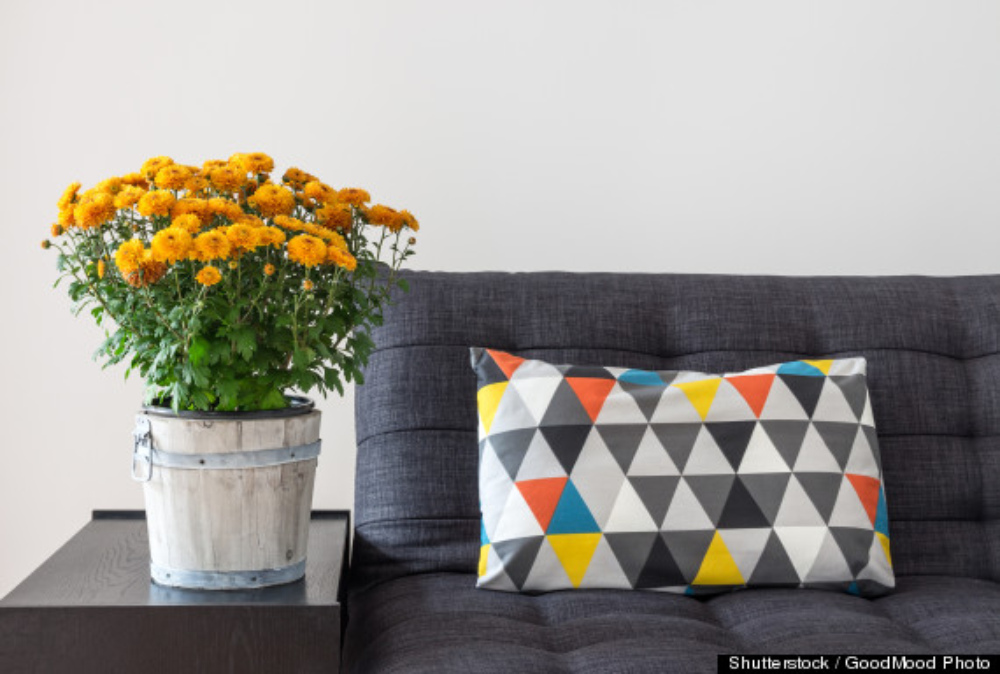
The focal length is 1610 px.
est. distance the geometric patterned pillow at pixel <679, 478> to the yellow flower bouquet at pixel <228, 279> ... 0.62 metres.
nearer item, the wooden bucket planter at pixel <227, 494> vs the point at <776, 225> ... The wooden bucket planter at pixel <227, 494>.
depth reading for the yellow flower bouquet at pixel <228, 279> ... 1.83 metres.
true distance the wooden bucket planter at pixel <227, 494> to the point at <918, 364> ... 0.97 metres.
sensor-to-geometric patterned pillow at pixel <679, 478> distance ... 2.02 metres.
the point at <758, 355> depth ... 2.20 metres.
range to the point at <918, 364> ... 2.21 metres.
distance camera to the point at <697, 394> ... 2.06 metres.
